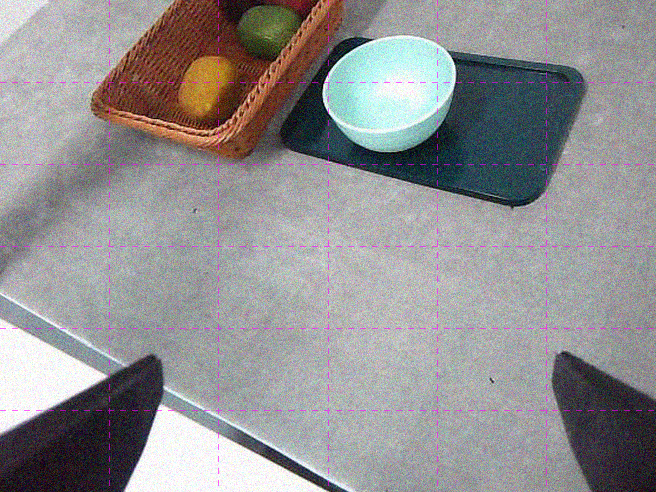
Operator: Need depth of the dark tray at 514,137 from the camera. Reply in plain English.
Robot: Roughly 47.3 cm.
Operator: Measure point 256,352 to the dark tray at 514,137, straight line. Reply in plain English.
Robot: My estimate is 29.4 cm.
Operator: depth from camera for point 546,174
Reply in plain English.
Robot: The camera is 44.1 cm from point 546,174.
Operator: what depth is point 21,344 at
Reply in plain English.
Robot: Depth: 50.1 cm.
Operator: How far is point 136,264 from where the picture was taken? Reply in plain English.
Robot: It's roughly 51.5 cm from the lens.
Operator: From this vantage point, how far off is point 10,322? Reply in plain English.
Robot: Close to 52.2 cm.
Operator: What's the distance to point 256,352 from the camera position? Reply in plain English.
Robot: About 43.3 cm.
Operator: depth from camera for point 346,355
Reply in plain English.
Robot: Around 41.2 cm.
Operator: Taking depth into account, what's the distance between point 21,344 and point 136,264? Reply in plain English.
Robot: Approximately 12.1 cm.
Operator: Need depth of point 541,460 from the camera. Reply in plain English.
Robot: Roughly 33.9 cm.
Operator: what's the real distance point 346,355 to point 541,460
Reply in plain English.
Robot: That's roughly 15.4 cm.
